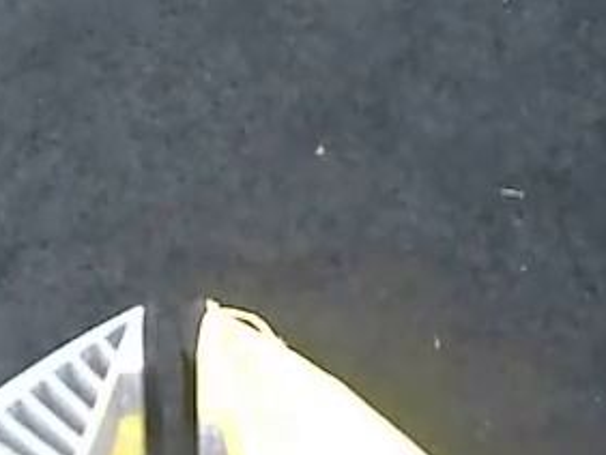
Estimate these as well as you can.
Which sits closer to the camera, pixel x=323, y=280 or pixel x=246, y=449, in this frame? Pixel x=246, y=449
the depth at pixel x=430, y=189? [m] Approx. 0.135 meters
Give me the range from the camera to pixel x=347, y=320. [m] Approx. 0.132 meters
